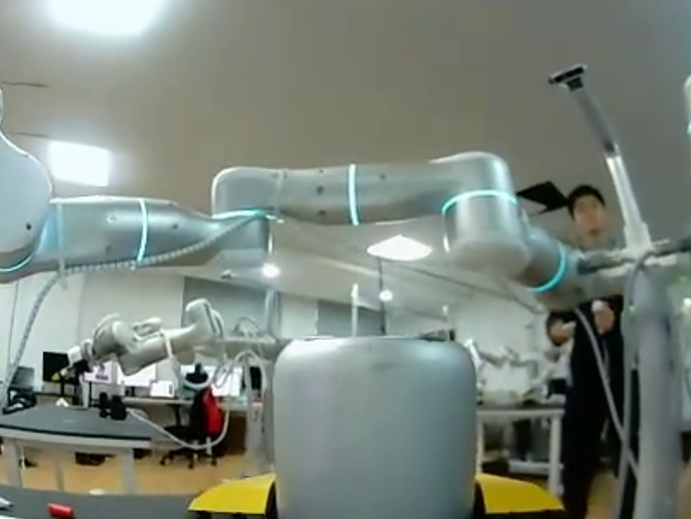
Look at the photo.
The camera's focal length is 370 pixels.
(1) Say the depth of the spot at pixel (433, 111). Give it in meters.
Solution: 2.236 meters
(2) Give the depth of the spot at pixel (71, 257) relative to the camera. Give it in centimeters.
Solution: 36.5 centimeters
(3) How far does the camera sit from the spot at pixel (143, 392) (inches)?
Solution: 159.1 inches
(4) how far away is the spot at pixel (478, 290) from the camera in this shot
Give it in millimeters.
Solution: 4935 millimeters
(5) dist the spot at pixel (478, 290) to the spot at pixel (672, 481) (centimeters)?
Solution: 461.9 centimeters
